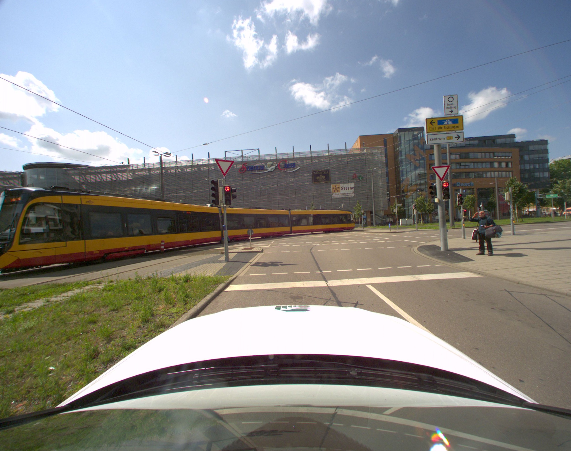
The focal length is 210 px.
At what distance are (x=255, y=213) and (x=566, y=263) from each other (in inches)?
816

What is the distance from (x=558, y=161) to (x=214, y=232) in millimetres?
121500

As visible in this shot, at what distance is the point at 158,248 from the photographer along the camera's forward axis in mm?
13134

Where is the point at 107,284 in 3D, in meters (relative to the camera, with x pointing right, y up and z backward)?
(-4.72, -1.54, -5.54)

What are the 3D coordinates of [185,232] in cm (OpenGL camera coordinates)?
(-755, -59, -1554)

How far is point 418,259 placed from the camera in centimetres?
842

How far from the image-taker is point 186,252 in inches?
524

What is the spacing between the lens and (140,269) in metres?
8.04

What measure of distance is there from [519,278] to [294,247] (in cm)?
976

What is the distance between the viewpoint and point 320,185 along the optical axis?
211 feet

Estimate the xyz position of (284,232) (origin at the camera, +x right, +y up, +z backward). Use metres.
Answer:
(-0.59, -1.04, -27.02)

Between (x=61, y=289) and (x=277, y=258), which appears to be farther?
(x=277, y=258)

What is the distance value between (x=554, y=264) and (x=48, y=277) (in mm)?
15717

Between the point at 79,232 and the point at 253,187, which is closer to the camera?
the point at 79,232

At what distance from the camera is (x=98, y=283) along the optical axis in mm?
5906

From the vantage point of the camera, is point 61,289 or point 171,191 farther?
point 171,191

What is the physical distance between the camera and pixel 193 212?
1640 centimetres

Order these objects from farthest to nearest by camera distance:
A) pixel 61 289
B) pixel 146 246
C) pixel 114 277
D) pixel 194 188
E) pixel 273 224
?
pixel 194 188
pixel 273 224
pixel 146 246
pixel 114 277
pixel 61 289

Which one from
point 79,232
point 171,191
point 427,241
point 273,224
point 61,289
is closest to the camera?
point 61,289

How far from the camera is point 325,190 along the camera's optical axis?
64341 mm

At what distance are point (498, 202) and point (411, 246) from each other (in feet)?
277

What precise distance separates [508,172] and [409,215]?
4154cm

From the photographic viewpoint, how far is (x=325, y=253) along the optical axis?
10.7m
